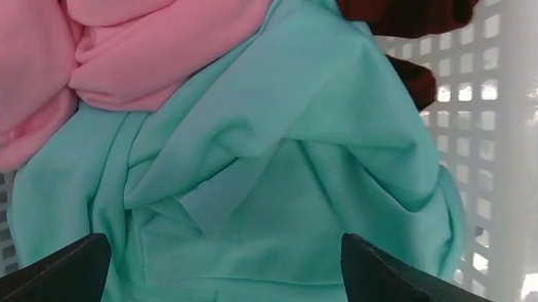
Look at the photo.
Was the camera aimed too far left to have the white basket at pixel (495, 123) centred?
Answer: yes
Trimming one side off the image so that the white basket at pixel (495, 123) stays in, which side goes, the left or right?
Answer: left
